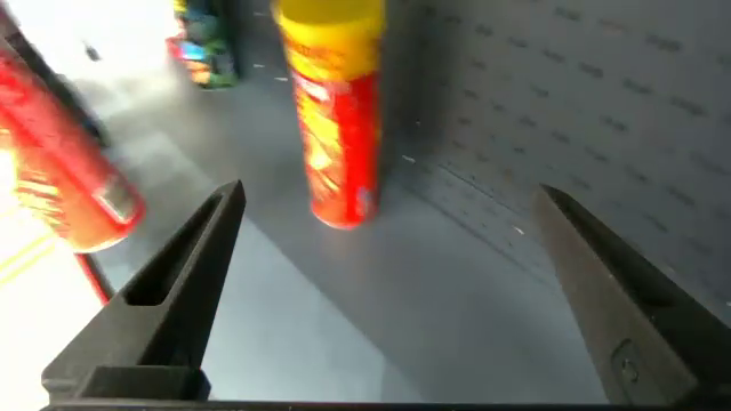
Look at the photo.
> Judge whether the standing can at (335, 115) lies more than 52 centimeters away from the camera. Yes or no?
No.
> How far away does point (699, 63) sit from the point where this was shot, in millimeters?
202 millimeters.
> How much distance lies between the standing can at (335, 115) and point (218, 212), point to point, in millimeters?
191 millimeters.
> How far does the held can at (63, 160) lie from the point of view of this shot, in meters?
0.260 meters.
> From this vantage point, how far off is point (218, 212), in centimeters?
10.2 centimeters.
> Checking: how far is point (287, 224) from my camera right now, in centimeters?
41.1 centimeters.
